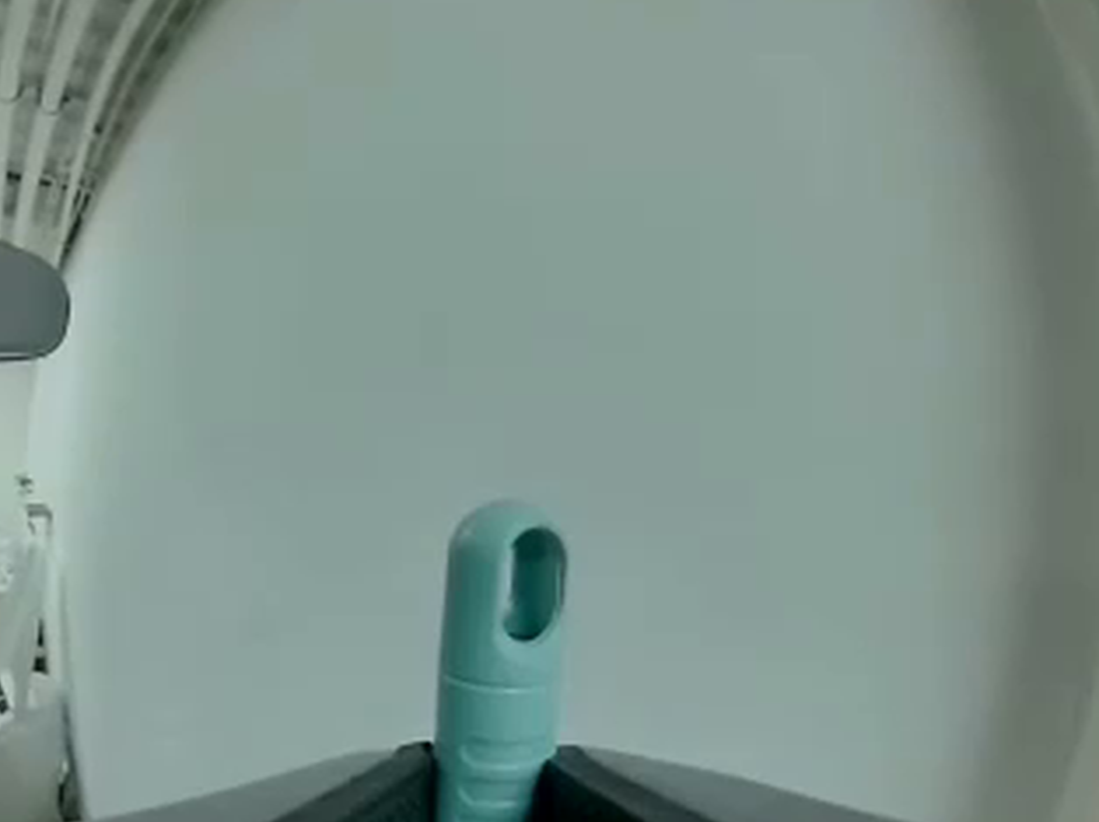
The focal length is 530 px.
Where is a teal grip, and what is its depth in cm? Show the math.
Position in the image: (502, 564)
Edges: (434, 745), (550, 752)
Apparent size = sqrt((550 - 434)^2 + (752 - 745)^2) = 116 px
Real size: about 2.3 cm
Depth = focal length * real size / apparent size = 530 * 2.3 / 116 = 10.5 cm
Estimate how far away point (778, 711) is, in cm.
17.5
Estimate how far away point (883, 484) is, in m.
0.16
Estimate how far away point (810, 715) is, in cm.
16.7
